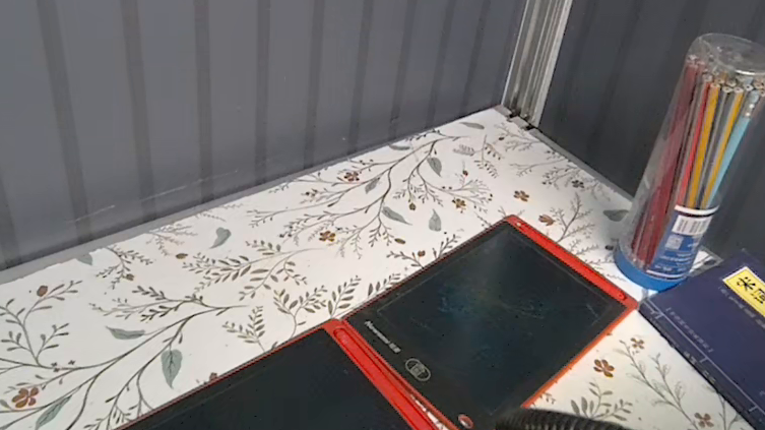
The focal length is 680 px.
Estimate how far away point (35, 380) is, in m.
0.45
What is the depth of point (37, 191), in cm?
53.3
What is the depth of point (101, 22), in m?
0.50
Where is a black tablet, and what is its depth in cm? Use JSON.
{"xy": [490, 320], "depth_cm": 54.8}
